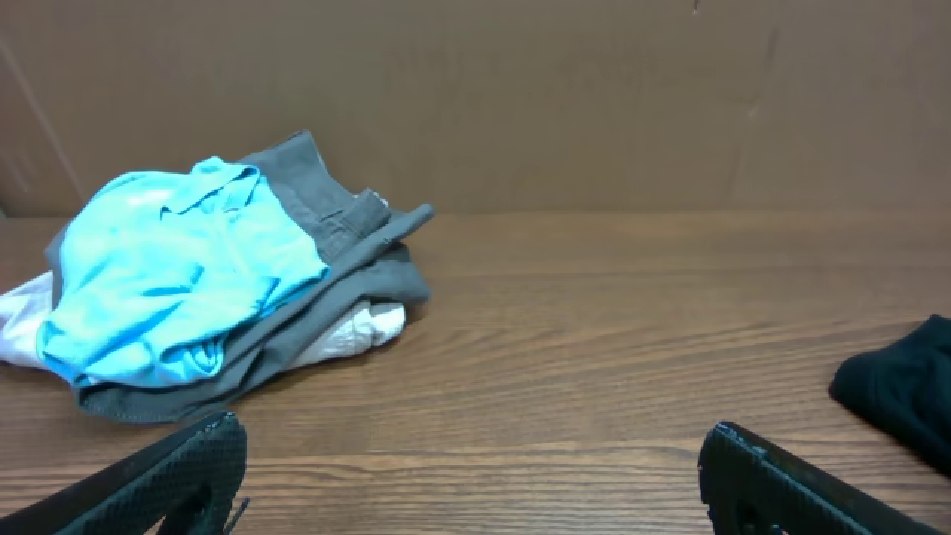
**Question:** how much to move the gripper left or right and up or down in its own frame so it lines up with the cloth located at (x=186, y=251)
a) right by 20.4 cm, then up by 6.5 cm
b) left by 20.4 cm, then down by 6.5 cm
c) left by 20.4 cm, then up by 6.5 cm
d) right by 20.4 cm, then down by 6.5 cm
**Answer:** b

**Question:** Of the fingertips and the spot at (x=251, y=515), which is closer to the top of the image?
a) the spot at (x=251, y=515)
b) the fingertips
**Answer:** b

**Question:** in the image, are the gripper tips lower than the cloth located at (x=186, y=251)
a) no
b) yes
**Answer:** b

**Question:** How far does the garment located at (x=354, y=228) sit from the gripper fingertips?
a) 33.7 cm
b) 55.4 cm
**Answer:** a

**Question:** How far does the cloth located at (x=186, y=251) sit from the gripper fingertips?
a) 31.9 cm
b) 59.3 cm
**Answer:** a

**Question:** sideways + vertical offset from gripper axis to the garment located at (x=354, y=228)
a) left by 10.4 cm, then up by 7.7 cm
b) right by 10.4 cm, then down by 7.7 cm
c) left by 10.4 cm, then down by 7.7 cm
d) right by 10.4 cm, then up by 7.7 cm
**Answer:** c

